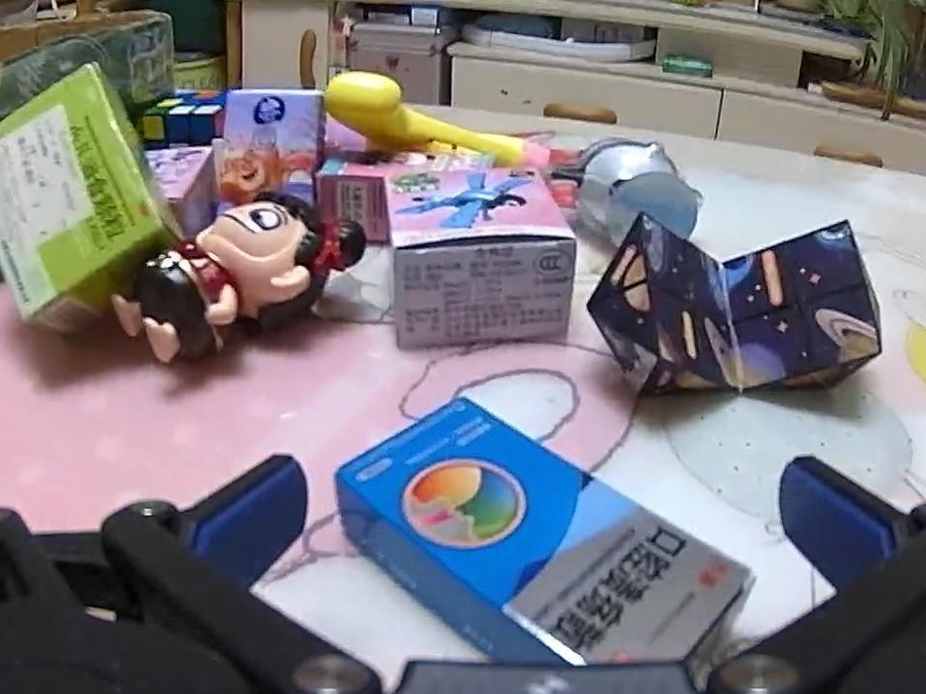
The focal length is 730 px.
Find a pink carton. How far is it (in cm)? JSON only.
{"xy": [483, 240], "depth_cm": 25.4}
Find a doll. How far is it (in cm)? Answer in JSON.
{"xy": [256, 267], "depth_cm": 25.0}
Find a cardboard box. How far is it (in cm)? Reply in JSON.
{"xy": [527, 553], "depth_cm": 16.1}
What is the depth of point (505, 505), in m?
0.174
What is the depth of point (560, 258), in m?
0.263
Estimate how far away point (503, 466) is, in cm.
18.6
